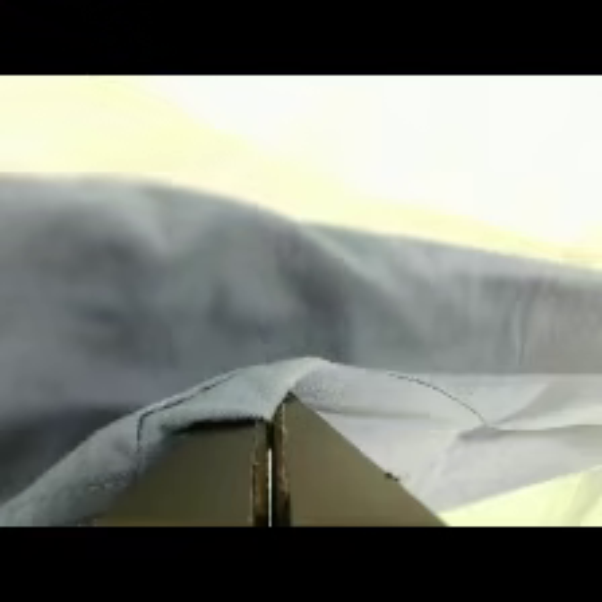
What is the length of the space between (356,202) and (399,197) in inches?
1.05

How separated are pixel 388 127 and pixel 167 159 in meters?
0.105

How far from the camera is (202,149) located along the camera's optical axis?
22.6 cm

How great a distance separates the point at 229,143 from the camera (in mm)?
231

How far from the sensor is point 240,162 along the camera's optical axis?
0.776 feet

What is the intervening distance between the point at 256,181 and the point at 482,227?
150mm

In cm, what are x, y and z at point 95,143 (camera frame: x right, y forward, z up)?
(-5.8, 20.2, 5.3)

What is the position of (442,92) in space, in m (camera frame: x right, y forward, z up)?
(0.072, 0.287, 0.098)

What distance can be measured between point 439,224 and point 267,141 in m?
0.115

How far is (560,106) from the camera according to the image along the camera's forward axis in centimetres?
34.3

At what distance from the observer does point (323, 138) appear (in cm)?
25.6

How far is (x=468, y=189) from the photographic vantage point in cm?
32.2

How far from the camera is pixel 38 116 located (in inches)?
7.47

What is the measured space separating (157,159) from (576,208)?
0.282 m

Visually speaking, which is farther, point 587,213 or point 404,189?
point 587,213

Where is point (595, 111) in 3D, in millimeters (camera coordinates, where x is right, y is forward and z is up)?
(178, 365, 113)

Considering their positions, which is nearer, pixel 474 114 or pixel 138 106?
pixel 138 106

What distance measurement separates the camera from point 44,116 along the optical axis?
191 mm

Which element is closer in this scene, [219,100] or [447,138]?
[219,100]

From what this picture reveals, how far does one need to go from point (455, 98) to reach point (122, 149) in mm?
162

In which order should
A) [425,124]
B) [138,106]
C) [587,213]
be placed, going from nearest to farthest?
1. [138,106]
2. [425,124]
3. [587,213]

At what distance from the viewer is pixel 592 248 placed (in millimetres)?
420

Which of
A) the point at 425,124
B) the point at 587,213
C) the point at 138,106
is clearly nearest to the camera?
the point at 138,106
